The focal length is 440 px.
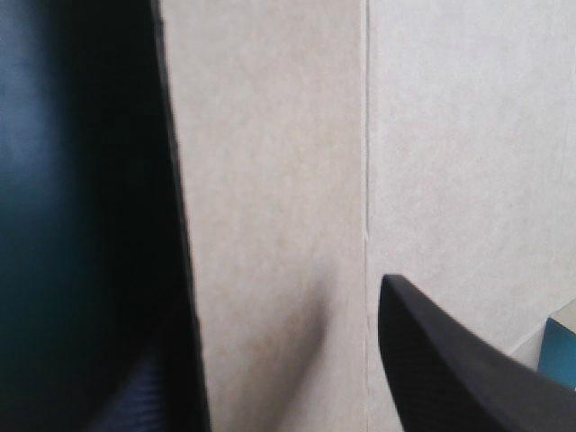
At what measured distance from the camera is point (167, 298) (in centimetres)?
10.8

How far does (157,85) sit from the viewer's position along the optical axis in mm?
102

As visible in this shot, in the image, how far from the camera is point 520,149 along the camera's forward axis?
0.718 ft

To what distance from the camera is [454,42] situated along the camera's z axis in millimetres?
167

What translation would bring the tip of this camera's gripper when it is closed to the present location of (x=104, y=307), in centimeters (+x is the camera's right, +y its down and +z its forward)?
(-4.4, -0.4, -1.3)

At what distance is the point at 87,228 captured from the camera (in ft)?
0.33

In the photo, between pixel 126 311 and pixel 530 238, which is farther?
pixel 530 238

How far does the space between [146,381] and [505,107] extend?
18.7cm

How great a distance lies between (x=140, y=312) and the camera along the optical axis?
11.3 cm

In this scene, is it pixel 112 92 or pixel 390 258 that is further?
pixel 390 258

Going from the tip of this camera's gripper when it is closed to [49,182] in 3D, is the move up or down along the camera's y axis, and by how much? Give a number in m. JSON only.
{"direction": "up", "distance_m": 0.034}

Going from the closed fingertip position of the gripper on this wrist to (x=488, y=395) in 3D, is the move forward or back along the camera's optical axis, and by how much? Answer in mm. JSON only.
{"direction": "back", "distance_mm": 54}

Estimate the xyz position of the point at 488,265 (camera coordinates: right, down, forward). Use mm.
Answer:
(103, 36, 228)

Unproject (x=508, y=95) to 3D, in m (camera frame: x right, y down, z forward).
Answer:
(0.100, -0.044, 0.200)

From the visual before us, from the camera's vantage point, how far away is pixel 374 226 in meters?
0.17

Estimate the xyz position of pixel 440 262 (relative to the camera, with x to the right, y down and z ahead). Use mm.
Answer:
(69, 31, 199)

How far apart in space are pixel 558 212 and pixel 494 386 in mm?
237

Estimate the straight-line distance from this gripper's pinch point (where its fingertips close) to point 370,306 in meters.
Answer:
0.06

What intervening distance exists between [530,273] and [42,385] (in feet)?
0.84

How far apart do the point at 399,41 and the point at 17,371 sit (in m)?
0.14

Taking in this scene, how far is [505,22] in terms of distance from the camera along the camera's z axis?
185 millimetres

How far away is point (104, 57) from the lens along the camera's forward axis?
9.3 cm

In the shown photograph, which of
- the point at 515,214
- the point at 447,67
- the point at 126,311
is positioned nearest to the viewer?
the point at 126,311

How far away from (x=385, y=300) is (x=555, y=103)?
0.18 metres

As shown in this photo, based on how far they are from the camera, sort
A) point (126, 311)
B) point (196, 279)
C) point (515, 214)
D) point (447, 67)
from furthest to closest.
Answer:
point (515, 214)
point (447, 67)
point (126, 311)
point (196, 279)

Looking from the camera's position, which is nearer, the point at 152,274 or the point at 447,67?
the point at 152,274

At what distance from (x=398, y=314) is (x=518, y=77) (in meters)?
0.15
